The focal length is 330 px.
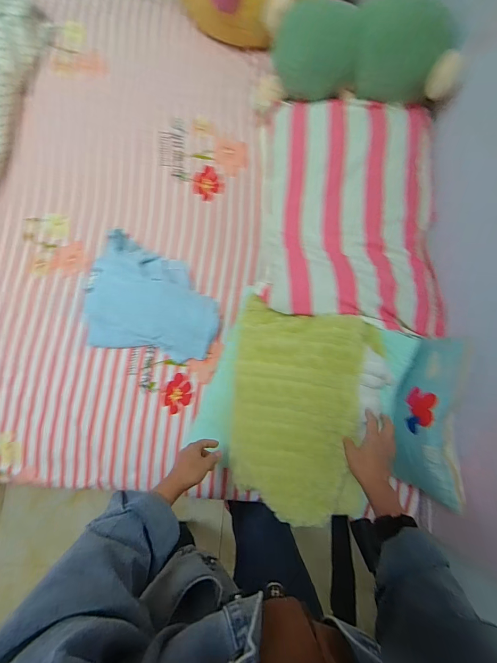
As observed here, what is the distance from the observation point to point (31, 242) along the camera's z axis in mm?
926

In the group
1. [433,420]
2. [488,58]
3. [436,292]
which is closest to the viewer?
[433,420]

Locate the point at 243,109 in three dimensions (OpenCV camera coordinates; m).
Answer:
(-0.014, -0.668, 0.997)

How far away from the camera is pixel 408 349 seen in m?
0.699

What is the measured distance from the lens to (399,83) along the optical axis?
86.5 cm

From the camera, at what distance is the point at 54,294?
35.92 inches

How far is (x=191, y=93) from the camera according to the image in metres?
1.011

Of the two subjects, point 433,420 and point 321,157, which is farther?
point 321,157

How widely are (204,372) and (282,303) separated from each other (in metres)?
0.280

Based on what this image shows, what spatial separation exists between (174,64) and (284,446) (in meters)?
1.160

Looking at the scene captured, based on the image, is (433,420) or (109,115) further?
(109,115)

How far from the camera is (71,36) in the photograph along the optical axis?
1019 mm

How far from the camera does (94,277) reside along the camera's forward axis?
0.873 meters

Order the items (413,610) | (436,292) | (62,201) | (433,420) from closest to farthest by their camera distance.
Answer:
(413,610) < (433,420) < (436,292) < (62,201)

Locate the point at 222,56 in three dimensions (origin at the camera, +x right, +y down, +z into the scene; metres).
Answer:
(-0.082, -0.856, 1.033)

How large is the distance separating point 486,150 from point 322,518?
1.170 meters

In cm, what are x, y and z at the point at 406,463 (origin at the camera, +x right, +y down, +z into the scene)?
(33.1, 27.6, 69.6)

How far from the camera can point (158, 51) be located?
103.4 cm

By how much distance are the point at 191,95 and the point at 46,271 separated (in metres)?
0.680

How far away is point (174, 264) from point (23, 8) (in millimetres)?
818

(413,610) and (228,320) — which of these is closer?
(413,610)

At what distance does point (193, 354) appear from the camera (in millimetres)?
877

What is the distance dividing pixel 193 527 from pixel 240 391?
81.9 cm
